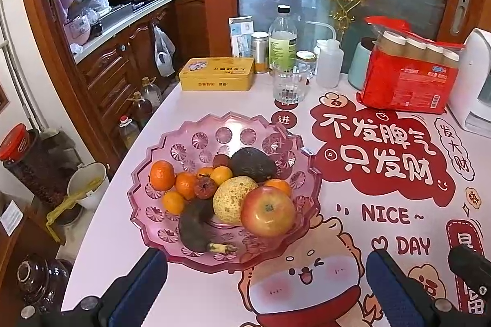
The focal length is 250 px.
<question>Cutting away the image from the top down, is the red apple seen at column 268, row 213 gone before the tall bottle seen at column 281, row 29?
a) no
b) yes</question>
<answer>a</answer>
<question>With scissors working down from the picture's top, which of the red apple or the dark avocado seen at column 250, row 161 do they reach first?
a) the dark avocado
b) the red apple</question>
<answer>a</answer>
